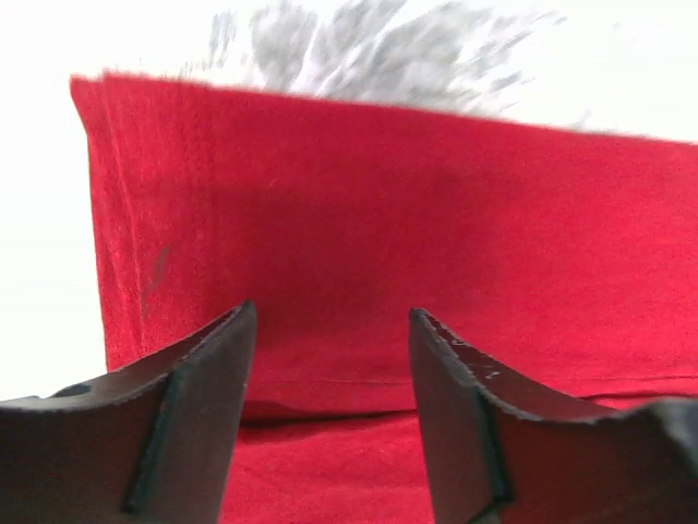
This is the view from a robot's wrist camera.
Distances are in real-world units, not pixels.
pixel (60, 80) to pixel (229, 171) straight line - 5.0 centimeters
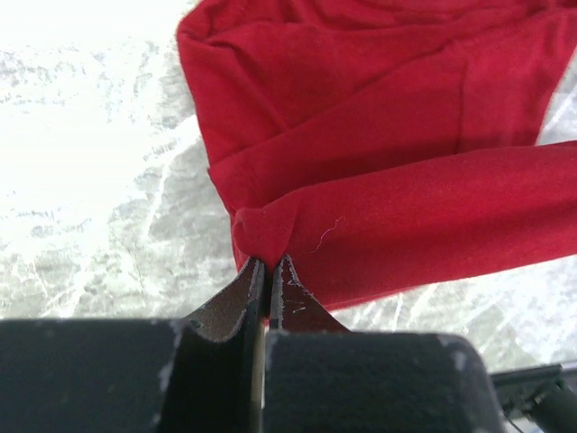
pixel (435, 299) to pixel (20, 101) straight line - 35.5 centimeters
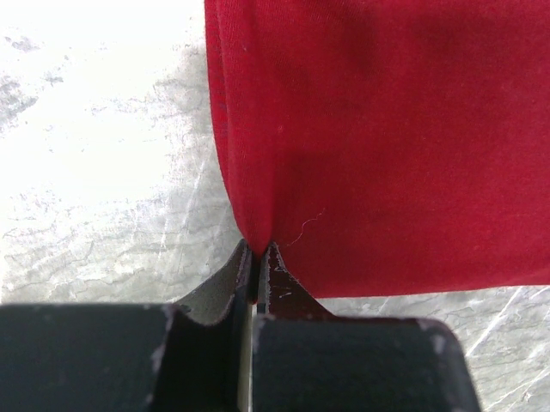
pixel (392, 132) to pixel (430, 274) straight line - 7.8 centimeters
